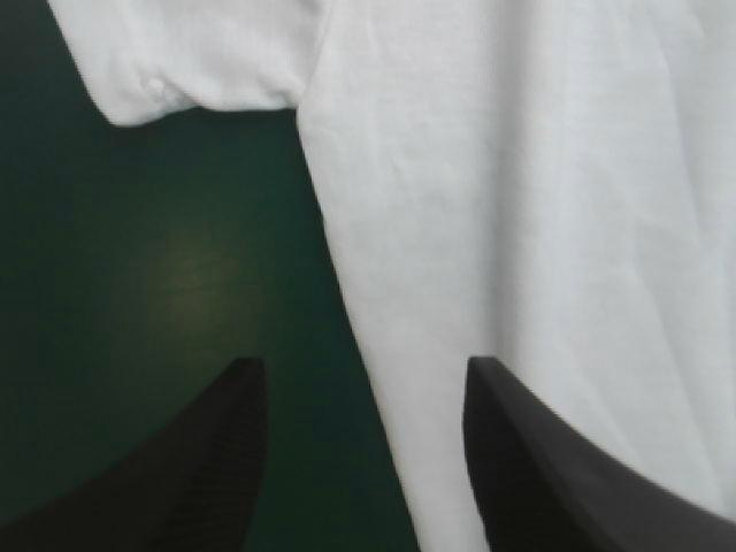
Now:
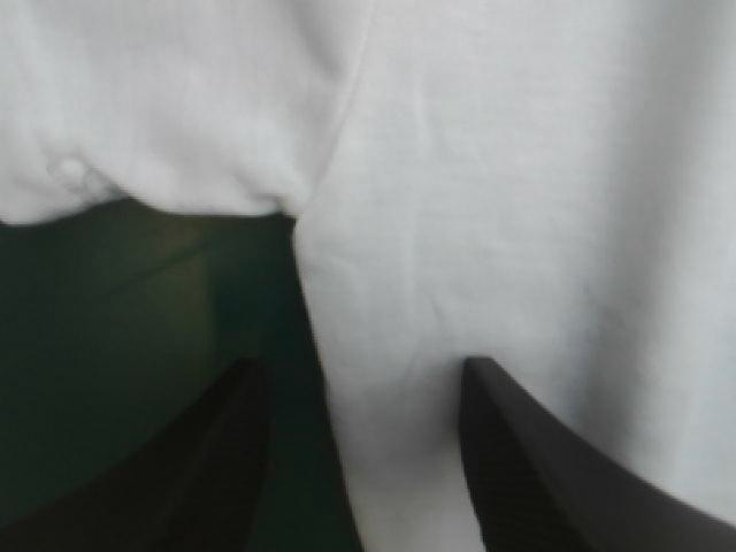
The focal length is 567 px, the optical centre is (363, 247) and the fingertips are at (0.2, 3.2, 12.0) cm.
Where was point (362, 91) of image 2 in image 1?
[334, 19]
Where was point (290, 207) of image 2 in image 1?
[293, 99]
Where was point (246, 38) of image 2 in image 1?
out of view
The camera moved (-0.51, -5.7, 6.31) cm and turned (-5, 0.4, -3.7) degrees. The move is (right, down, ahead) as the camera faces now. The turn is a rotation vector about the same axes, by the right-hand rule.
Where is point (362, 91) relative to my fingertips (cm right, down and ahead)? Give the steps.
Same point in image 1: (334, 19)
Lens distortion: small
Corrected for the turn = (334, 19) rotated by (5, -0.4, 3.7) degrees = (346, -42)
Shift in y = -42 - 91 = -133 px
Pixels from centre = -42 - 247 = -289 px
Depth = (focal length × move down - pixels from centre × move ahead) / shift = (567 × (-5.7) - (-289) × 6.31) / (-133) = (-3231.9 - (-1823.59)) / (-133) = -1408.31 / (-133) = 10.6 cm
Right of the camera = (x - centre x) × depth / focal length = (362 - 363) × 10.6 / 567 = 0.0 cm
Down from the camera = (y - centre y) × depth / focal length = (91 - 247) × 10.6 / 567 = -2.9 cm
Offset = (right, down, depth) - fingertips = (0.0, -2.9, 10.6) - (0.2, 3.2, 12.0) = (-0.2, -6.1, -1.4) cm
Between the fingers? no
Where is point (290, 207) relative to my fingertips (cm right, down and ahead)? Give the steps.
Same point in image 1: (293, 99)
Lens distortion: small
Corrected for the turn = (293, 99) rotated by (5, -0.4, 3.7) degrees = (299, 40)
Shift in y = 40 - 207 = -167 px
Pixels from centre = 40 - 247 = -207 px
Depth = (focal length × move down - pixels from centre × move ahead) / shift = (567 × (-5.7) - (-207) × 6.31) / (-167) = (-3231.9 - (-1306.17)) / (-167) = -1925.73 / (-167) = 11.5 cm
Right of the camera = (x - centre x) × depth / focal length = (290 - 363) × 11.5 / 567 = -1.5 cm
Down from the camera = (y - centre y) × depth / focal length = (207 - 247) × 11.5 / 567 = -0.8 cm
Offset = (right, down, depth) - fingertips = (-1.5, -0.8, 11.5) - (0.2, 3.2, 12.0) = (-1.7, -4.0, -0.5) cm
Between the fingers? no
